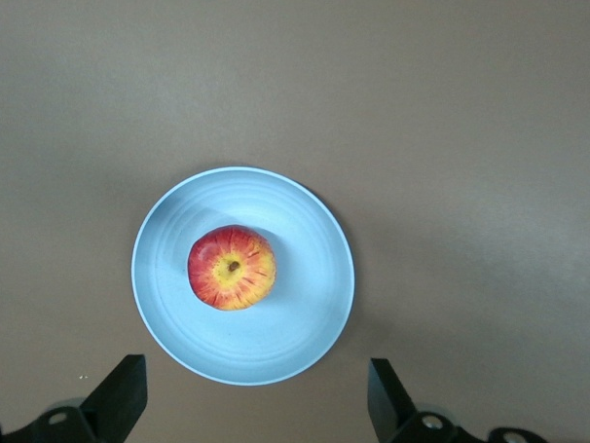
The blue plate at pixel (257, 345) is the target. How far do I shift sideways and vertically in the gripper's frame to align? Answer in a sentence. To center the blue plate at pixel (257, 345) on the tool axis, the gripper moves 1.3 centimeters to the left and 5.7 centimeters down.
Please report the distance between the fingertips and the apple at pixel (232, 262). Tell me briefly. 13.7 centimeters from the fingertips.
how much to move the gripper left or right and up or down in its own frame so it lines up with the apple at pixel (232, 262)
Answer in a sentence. The sideways and vertical offset from the gripper's axis to the apple at pixel (232, 262) is 2.8 centimeters to the left and 3.1 centimeters up.
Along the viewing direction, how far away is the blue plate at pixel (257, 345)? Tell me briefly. Roughly 35.7 centimeters.
